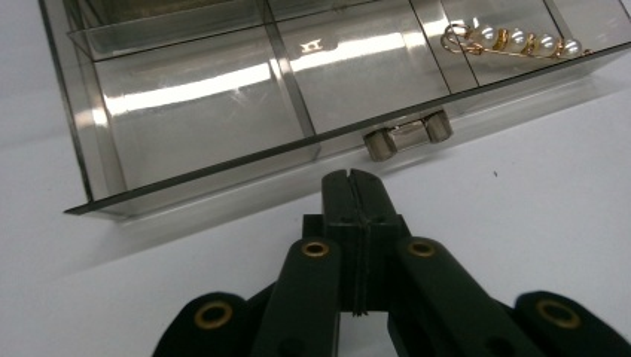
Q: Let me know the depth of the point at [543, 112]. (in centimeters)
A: 15.1 cm
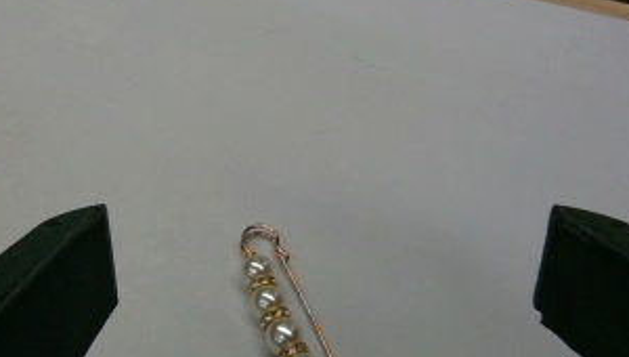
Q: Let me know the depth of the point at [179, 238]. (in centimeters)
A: 17.0 cm
